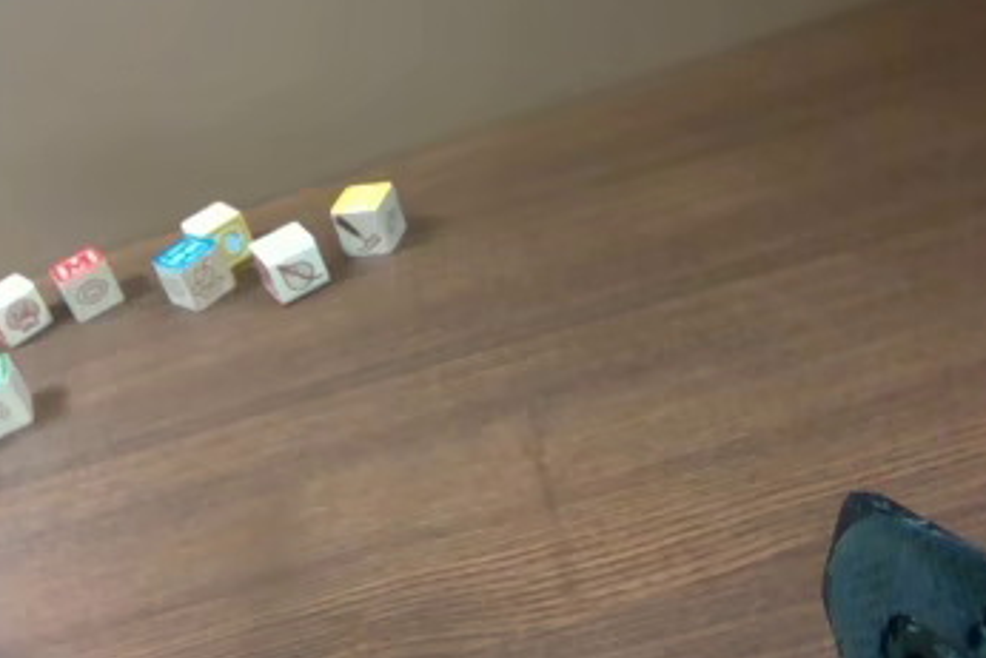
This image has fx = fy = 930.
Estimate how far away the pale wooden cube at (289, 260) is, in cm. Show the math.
Physical span: about 3.9 cm
Endpoints: (274, 231), (306, 294)
Span in pixels = sqrt((306 - 274)^2 + (294 - 231)^2) = 71 px
Depth = focal length * physical span / span in pixels = 930 * 3.9 / 71 = 51.1 cm
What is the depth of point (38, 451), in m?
0.46
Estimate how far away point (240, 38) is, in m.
0.59
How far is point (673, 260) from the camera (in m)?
0.44
